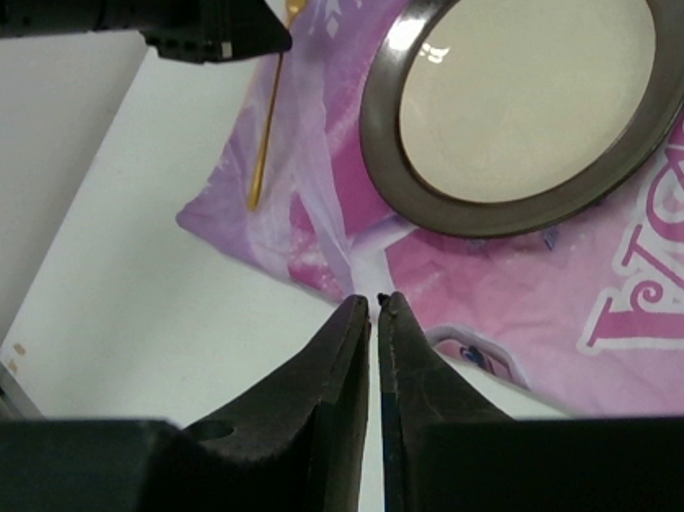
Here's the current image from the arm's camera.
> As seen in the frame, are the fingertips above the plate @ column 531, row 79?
Nope
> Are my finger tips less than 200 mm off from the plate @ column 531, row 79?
Nope
